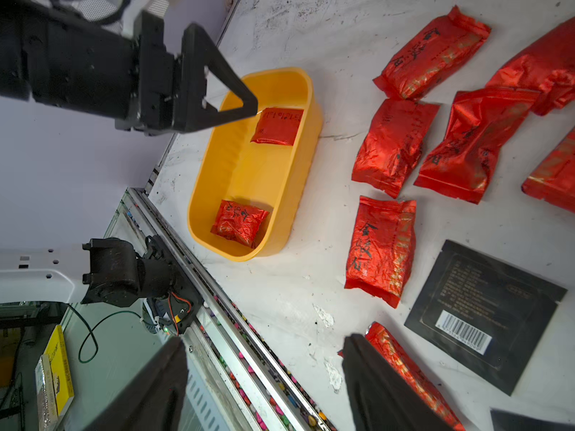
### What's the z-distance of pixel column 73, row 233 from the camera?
56.7 centimeters.

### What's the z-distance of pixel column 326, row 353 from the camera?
28.3 centimeters.

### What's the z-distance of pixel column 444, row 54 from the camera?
26.4 centimeters.

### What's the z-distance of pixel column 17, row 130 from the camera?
41.1 centimeters.

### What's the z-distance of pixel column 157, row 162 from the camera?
61.7 centimeters.

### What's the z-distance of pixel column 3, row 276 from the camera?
24.1 centimeters.

